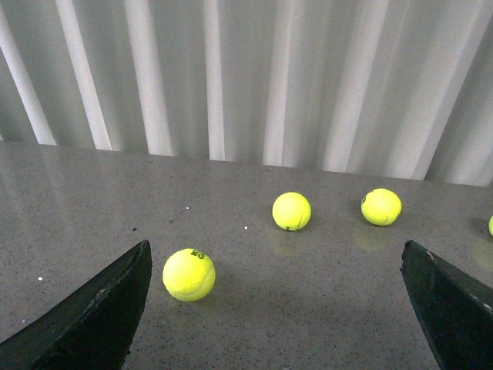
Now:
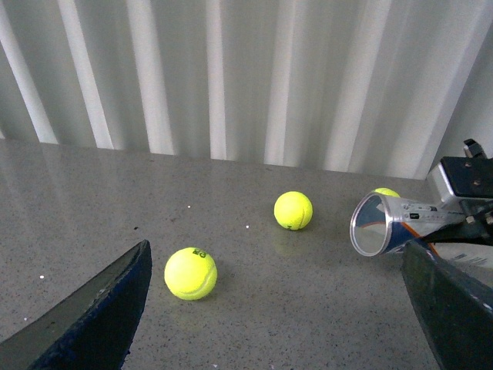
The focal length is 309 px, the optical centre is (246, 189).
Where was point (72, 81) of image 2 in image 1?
[70, 83]
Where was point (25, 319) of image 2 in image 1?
[23, 321]
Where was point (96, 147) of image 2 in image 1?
[95, 149]
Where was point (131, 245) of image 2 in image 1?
[130, 246]
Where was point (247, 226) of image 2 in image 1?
[246, 227]
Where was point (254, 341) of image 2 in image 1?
[252, 342]
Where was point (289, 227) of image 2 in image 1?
[287, 228]
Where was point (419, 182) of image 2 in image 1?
[417, 182]
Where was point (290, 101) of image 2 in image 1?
[289, 102]
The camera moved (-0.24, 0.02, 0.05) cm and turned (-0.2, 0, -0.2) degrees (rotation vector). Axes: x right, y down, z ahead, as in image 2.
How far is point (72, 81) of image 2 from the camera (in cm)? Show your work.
Same point in image 1: (70, 83)
Lens distortion: small
With the camera's turn undone = (70, 83) rotated by (0.2, 0, 0.2) degrees = (70, 81)
Disparity in x = 70 − 72 = -2 px, too small to triangulate
Depth by eye ≈ 71.8 cm
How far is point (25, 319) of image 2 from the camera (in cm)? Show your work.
Same point in image 1: (23, 321)
Lens distortion: small
With the camera's turn undone = (23, 321) rotated by (0.2, 0, 0.2) degrees = (23, 319)
Disparity in x = 23 − 25 = -2 px, too small to triangulate
Depth by eye ≈ 37.0 cm
